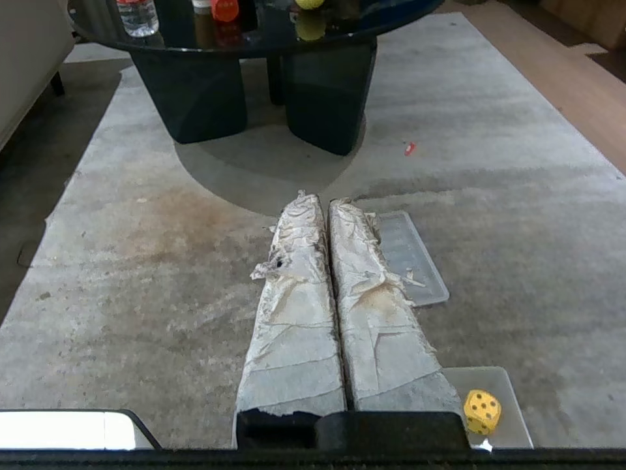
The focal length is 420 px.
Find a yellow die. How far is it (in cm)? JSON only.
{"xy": [482, 412], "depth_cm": 65.4}
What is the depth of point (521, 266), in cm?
91.5
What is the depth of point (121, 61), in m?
1.831
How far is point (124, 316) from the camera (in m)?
0.888
